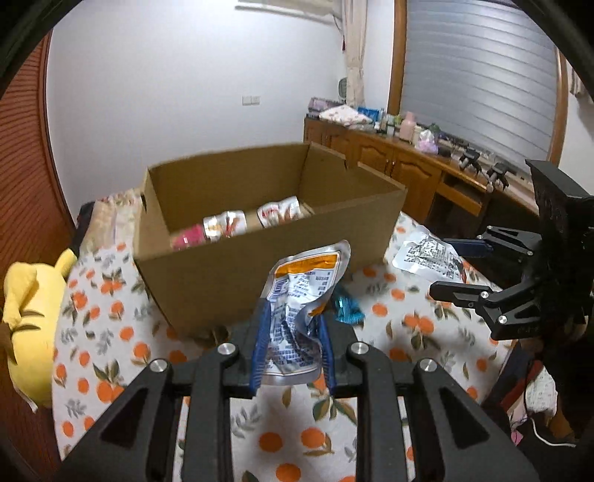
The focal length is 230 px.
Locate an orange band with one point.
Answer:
[307, 264]

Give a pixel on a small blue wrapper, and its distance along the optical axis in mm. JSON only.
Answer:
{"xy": [345, 307], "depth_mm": 241}

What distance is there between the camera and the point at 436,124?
1.348m

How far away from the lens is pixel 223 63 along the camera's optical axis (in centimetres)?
139.1

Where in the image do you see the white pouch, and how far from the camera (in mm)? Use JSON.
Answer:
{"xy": [427, 256], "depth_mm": 189}

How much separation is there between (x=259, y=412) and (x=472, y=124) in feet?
6.204

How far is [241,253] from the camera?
0.177m

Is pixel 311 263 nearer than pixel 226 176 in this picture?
Yes

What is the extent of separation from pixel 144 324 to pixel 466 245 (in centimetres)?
36.7

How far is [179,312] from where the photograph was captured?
180 millimetres

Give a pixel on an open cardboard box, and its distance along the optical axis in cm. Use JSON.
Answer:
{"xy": [237, 266], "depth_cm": 18.4}

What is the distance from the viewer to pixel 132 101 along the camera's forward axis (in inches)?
46.72

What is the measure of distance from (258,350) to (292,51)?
7.874ft

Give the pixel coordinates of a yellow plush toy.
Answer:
(29,316)

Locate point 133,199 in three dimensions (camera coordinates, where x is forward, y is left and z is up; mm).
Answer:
(980, 867, 249)

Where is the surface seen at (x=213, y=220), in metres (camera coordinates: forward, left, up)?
(0.356, 0.133, 0.041)

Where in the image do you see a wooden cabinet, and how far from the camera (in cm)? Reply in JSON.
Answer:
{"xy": [400, 164], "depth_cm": 133.0}

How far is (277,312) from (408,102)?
6.867ft

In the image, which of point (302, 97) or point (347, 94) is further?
point (302, 97)

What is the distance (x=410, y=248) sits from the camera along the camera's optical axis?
0.200 meters

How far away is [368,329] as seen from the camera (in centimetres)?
23.9

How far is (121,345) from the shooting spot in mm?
187

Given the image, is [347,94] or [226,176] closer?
[226,176]
